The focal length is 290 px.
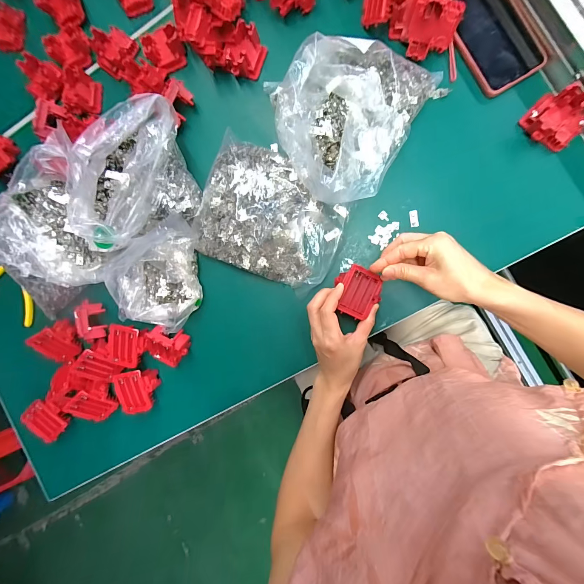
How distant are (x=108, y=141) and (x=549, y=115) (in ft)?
1.74

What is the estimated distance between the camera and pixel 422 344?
0.48 meters

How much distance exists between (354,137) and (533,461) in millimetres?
386

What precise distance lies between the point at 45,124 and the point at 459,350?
727mm

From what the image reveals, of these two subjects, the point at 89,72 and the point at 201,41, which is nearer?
the point at 201,41

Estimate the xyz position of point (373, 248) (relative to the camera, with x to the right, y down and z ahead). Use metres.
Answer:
(0.120, -0.063, 0.427)

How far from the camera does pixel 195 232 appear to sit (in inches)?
17.23

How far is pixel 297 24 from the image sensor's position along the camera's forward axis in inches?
17.20

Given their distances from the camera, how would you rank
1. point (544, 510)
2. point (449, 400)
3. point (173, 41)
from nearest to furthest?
1. point (544, 510)
2. point (449, 400)
3. point (173, 41)

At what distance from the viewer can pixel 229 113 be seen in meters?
0.46

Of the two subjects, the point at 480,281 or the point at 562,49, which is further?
the point at 562,49

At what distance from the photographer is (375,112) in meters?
0.38

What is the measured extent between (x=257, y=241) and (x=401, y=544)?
1.161 feet

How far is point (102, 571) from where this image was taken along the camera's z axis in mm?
1452

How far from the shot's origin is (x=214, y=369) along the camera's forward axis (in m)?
0.48

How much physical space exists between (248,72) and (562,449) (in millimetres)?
558

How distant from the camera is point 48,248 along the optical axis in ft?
1.45

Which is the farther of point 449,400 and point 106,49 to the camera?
point 106,49

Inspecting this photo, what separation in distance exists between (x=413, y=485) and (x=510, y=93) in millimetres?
492

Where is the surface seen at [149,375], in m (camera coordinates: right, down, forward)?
(-0.228, 0.133, 0.467)

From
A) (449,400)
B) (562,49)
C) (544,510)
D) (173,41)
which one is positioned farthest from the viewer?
(173,41)

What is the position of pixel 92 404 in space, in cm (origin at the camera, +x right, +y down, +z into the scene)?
(-32.2, 18.2, 46.9)

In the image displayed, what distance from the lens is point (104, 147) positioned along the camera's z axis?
0.33 m
